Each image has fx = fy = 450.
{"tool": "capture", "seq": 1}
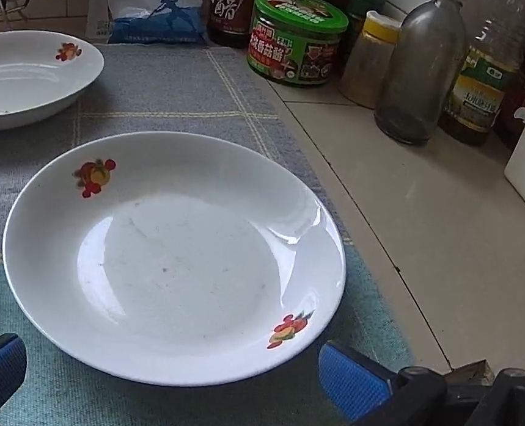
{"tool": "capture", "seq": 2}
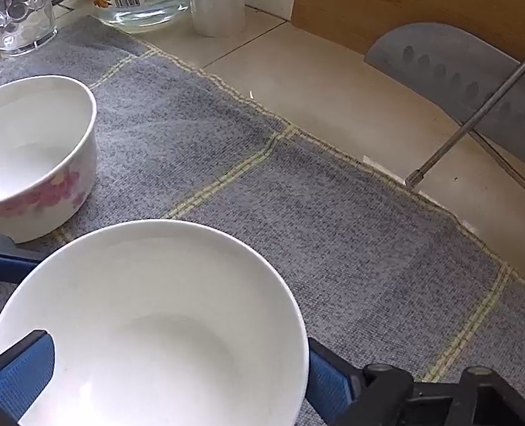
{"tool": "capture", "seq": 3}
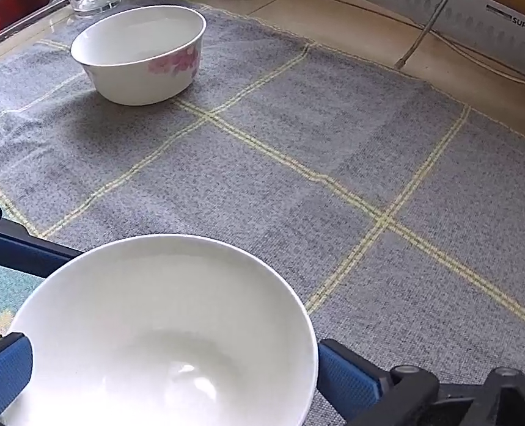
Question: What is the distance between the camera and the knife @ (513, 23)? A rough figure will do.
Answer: approximately 31 cm

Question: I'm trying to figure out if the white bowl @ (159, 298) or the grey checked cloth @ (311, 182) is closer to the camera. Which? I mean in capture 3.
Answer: the white bowl

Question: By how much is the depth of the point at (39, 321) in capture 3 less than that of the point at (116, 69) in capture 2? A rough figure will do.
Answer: 18 cm

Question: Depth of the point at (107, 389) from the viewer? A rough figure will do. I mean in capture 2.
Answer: approximately 15 cm

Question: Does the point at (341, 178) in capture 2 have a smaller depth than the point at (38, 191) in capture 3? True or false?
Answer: true

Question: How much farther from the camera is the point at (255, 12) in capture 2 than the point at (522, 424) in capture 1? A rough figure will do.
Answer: 32 cm

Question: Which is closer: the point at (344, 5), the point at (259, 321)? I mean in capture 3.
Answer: the point at (259, 321)

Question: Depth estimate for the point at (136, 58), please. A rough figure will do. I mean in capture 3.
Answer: approximately 38 cm

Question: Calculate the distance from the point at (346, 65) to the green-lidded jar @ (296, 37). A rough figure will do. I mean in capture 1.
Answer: approximately 7 cm

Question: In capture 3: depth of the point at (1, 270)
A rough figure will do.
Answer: approximately 25 cm

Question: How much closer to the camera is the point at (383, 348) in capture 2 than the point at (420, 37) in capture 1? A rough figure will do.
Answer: 19 cm

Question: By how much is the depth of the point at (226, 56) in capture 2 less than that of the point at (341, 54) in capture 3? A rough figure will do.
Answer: 6 cm

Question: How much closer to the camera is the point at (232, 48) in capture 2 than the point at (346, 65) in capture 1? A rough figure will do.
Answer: 13 cm

